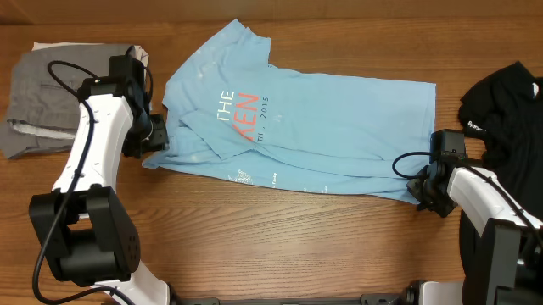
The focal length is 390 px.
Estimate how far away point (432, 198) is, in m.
0.775
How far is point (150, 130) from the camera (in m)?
0.734
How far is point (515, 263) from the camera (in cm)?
44.3
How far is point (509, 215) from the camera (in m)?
0.484
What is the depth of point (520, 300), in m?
0.440
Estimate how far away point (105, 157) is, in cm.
49.4
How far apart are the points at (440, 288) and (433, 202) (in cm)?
21.5
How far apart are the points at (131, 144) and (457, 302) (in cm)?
61.2
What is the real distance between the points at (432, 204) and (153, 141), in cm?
58.6
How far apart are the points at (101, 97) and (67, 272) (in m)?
0.248
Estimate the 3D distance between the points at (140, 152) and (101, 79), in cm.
19.7
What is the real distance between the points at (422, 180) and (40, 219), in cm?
70.7
